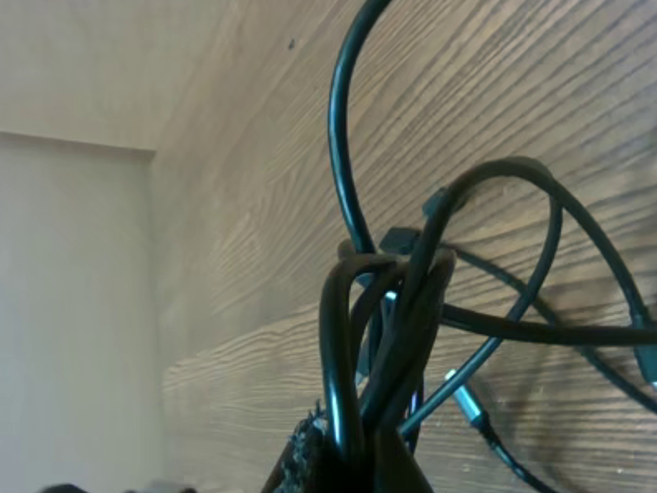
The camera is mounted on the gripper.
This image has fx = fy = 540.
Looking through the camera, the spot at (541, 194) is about 239 mm away.
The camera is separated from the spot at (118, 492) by 867 mm.
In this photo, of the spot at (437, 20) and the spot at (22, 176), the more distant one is the spot at (22, 176).
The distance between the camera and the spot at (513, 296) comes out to 254 mm.
